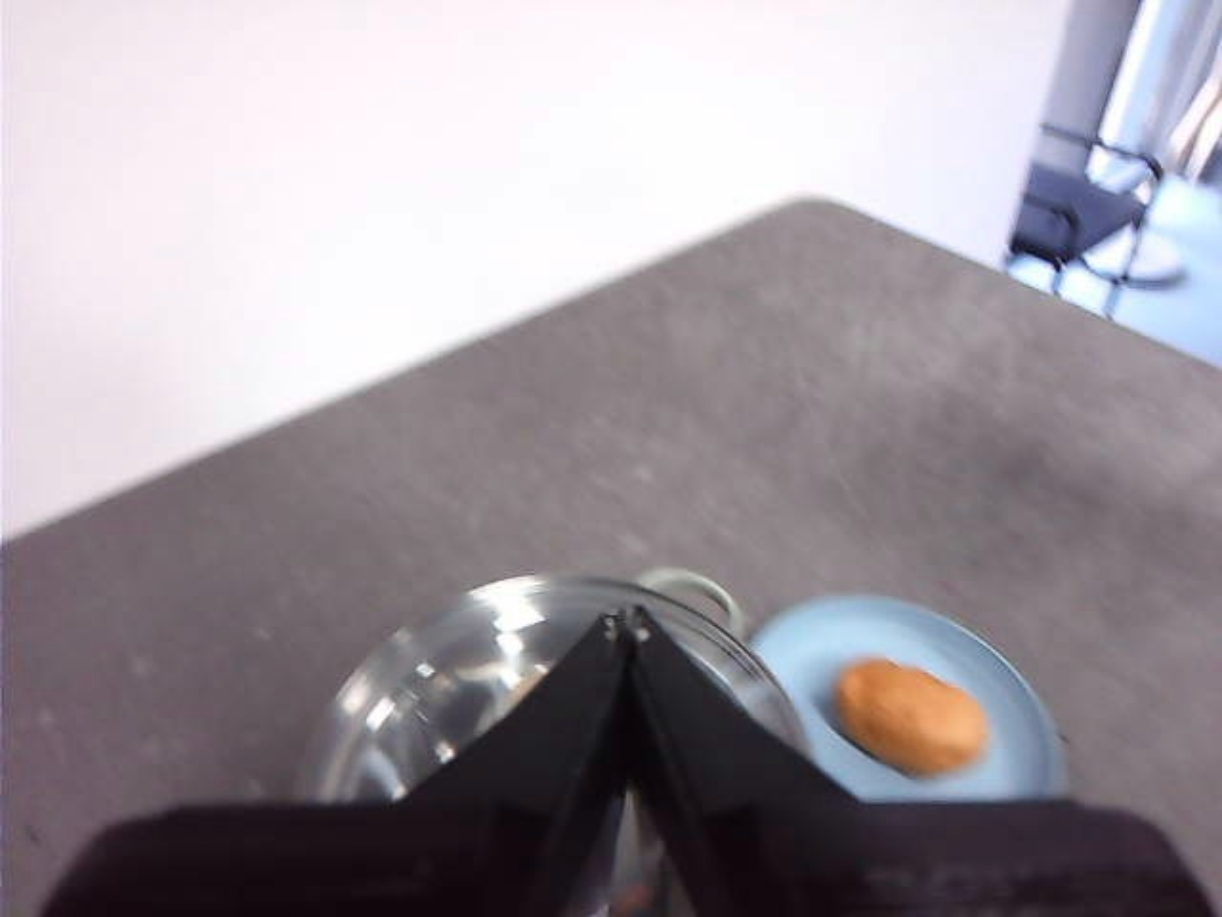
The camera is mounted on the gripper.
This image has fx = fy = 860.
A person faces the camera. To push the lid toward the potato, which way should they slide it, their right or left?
Left

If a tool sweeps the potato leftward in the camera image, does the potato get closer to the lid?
Yes

